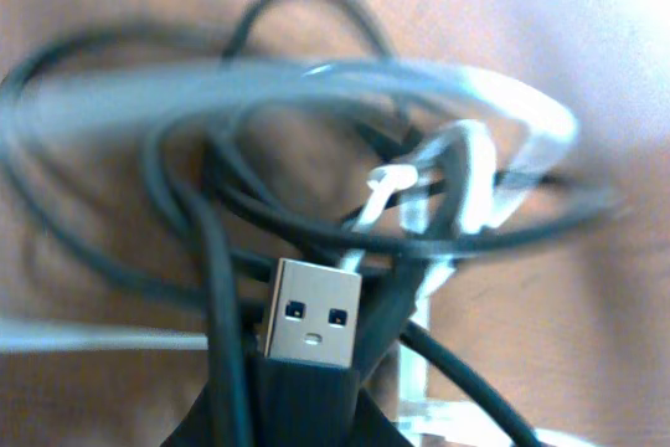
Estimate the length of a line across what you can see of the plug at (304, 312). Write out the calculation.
Real span ≈ 1.7 cm
Opposite edges: (271, 307), (357, 321)
Span in pixels = √((357 − 271)² + (321 − 307)²) = 87 px
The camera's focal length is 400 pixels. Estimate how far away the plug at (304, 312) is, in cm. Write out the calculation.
Distance = focal length × real span ÷ span in pixels = 400 × 1.7 ÷ 87 = 7.8 cm
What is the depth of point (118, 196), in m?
0.124
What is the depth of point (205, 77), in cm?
14.7
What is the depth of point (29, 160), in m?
0.114
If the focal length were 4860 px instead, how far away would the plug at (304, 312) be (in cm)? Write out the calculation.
Distance = focal length × real span ÷ span in pixels = 4860 × 1.7 ÷ 87 = 95.0 cm
